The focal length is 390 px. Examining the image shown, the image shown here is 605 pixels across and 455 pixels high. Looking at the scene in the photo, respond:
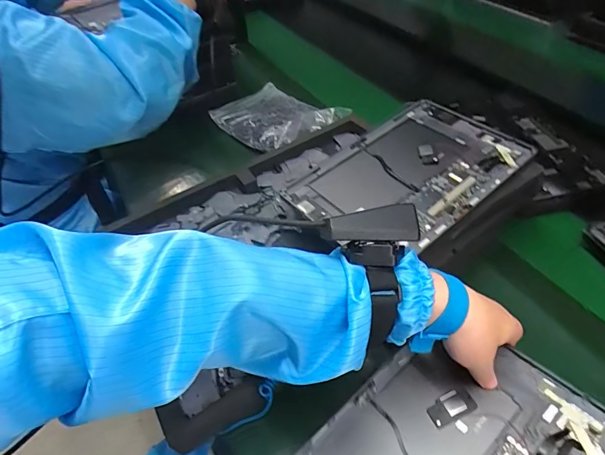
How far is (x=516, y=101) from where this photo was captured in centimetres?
65.3

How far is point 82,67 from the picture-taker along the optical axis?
40.3 cm

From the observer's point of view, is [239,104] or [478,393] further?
[239,104]

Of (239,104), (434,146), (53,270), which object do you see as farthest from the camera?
(239,104)

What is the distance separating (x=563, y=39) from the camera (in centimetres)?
91.7

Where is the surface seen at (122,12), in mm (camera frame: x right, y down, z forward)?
(-214, -256, 464)

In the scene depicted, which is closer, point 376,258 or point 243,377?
point 376,258

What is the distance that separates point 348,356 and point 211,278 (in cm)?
10.5

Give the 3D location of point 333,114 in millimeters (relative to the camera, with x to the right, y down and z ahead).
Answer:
(51, -186, 639)

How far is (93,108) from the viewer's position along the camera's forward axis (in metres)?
0.434

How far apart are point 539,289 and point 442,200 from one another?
0.456 feet

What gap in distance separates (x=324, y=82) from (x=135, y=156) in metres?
0.603

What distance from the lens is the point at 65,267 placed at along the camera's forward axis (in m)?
0.213

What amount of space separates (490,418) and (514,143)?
304 millimetres

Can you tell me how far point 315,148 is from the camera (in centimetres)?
59.0

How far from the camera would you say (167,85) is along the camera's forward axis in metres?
0.454

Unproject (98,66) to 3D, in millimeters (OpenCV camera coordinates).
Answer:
(-212, -167, 404)

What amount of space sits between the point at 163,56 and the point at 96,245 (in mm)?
284

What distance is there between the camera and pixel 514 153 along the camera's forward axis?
44.6 cm

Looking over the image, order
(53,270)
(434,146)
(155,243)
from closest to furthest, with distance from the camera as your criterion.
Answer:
1. (53,270)
2. (155,243)
3. (434,146)

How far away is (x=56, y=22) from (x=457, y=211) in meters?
0.474

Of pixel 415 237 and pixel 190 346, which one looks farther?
pixel 415 237

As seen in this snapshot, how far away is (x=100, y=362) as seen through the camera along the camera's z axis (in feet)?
0.662
